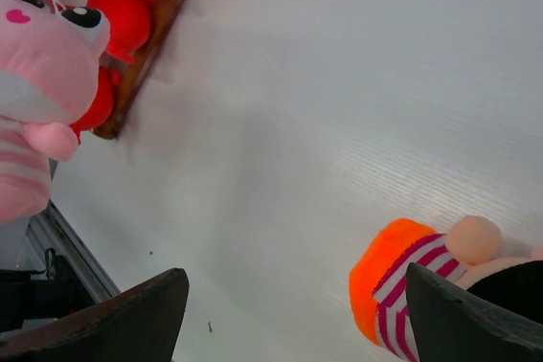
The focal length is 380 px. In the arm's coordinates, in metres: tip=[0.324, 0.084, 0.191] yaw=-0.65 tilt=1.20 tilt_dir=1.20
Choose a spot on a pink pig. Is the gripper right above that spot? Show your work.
Pink pig: at (50, 50)
Spot straight below the gripper: (391, 288)
Error right in the image ≈ -0.197 m
Error up in the image ≈ 0.175 m
Image right, in the arm's axes = (cos(yaw), sin(yaw)) = (cos(-0.65), sin(-0.65)) = (0.796, -0.605)
Image up, in the arm's axes = (-sin(yaw), cos(yaw)) = (0.605, 0.796)
Move = error right · image right + error up · image up = -0.197 · (0.796, -0.605) + 0.175 · (0.605, 0.796) = (-0.051, 0.258) m
Goal = tip + move = (0.324, 0.084) + (-0.051, 0.258) = (0.273, 0.342) m
Distance to move = √((-0.051)² + 0.258²) = 0.263 m
Lined up (within 0.02 m)? 0.263 ≥ 0.02, so no
